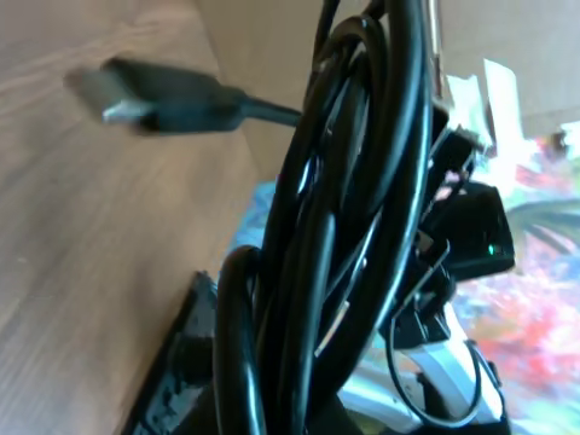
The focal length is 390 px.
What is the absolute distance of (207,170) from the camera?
0.728 metres

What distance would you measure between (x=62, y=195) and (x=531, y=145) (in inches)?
35.51

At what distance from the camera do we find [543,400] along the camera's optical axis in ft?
4.601

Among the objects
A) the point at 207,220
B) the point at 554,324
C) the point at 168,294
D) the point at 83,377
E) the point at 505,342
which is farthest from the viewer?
the point at 505,342

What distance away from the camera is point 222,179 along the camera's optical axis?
2.582 ft

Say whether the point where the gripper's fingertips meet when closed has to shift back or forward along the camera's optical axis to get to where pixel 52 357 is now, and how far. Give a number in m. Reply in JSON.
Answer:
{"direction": "forward", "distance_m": 0.275}

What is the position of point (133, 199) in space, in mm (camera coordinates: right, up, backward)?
(-209, 23, -516)

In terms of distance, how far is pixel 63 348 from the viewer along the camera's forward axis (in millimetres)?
383

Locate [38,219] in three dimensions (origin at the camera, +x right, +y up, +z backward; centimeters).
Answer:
(-24.7, -0.2, -37.4)

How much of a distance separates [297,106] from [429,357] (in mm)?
624

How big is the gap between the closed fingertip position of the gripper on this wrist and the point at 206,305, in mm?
548

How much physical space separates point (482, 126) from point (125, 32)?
2.362 feet

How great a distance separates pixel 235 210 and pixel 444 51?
52.3 cm

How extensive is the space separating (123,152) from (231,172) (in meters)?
0.336

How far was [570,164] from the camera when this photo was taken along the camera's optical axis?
881mm

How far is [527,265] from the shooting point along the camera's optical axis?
106.7 centimetres

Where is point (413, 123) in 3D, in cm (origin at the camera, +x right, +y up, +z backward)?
(2.1, 1.6, -6.6)

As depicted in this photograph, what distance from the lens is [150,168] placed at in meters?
0.560

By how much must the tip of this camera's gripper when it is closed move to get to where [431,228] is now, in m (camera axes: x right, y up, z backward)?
(0.113, 0.025, -0.210)

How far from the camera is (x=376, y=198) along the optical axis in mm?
66

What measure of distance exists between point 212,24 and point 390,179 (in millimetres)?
846

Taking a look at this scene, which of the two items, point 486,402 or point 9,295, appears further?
point 486,402

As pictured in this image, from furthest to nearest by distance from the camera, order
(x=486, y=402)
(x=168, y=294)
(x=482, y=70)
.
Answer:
(x=482, y=70) → (x=168, y=294) → (x=486, y=402)

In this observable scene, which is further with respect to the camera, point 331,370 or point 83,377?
point 83,377

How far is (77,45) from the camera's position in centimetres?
45.4

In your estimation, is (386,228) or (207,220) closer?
(386,228)

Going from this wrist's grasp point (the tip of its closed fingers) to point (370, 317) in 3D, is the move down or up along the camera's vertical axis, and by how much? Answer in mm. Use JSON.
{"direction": "up", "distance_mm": 17}
